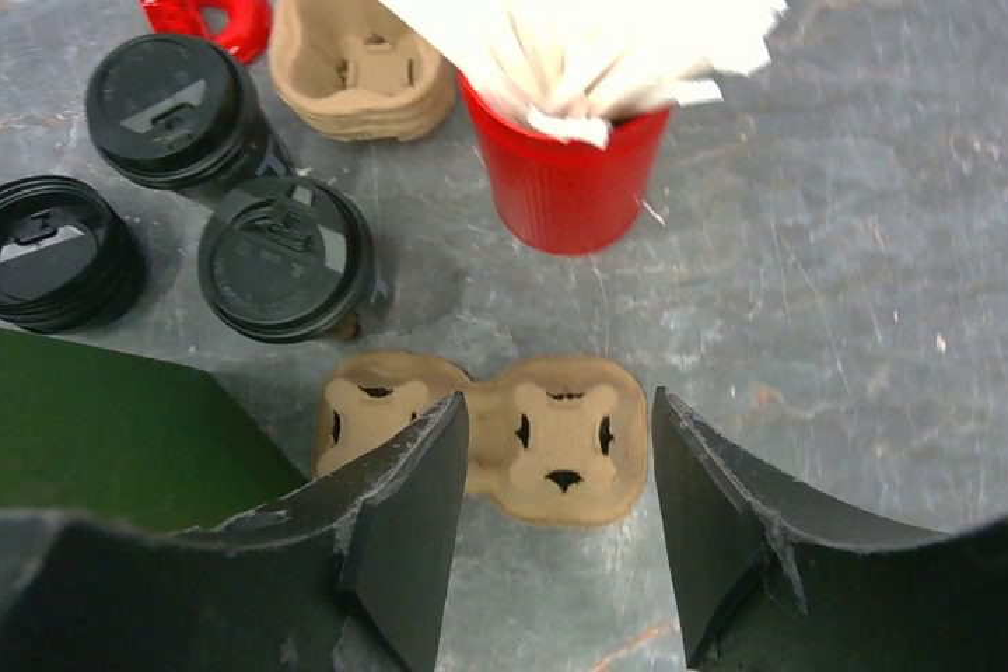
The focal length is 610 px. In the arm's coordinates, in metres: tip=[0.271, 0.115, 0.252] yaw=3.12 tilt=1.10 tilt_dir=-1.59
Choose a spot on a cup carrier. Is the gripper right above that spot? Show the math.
Cup carrier: pixel (562, 437)
Where the gripper would land: (569, 440)
Offset right in the picture: about -0.004 m
Offset up in the picture: about 0.002 m
Picture right, in the arm's axes = (cos(yaw), sin(yaw)) = (cos(3.12), sin(3.12)) = (-1.000, 0.022)
Picture up, in the arm's axes = (-sin(yaw), cos(yaw)) = (-0.022, -1.000)
Move = offset right * picture right + offset up * picture up = -0.004 * (-1.000, 0.022) + 0.002 * (-0.022, -1.000) = (0.004, -0.002) m
Target = tip + move = (0.271, 0.115) + (0.004, -0.002) = (0.275, 0.113) m
Length of the move = sqrt(0.004^2 + (-0.002)^2) = 0.004 m
Lined up (within 0.02 m)? 0.004 < 0.02, so yes
